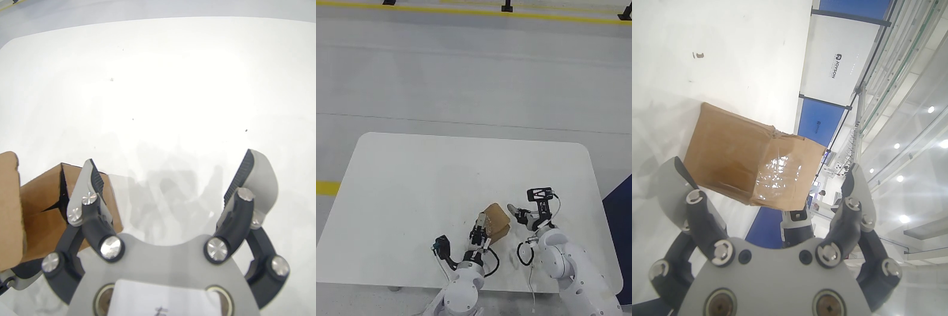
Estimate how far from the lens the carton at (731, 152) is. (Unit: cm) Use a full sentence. The photo places the carton at (731, 152) at a depth of 12.1 centimeters.
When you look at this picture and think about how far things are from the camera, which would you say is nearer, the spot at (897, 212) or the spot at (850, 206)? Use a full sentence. Between the spot at (897, 212) and the spot at (850, 206), the one more in the foreground is the spot at (850, 206).
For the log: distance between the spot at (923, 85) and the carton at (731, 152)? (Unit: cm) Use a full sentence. A string stretched from the spot at (923, 85) to the carton at (731, 152) would measure 597.5 centimeters.
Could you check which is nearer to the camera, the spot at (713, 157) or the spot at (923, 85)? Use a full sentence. Looking at the spot at (713, 157) and the spot at (923, 85), what sits nearer the lens is the spot at (713, 157).
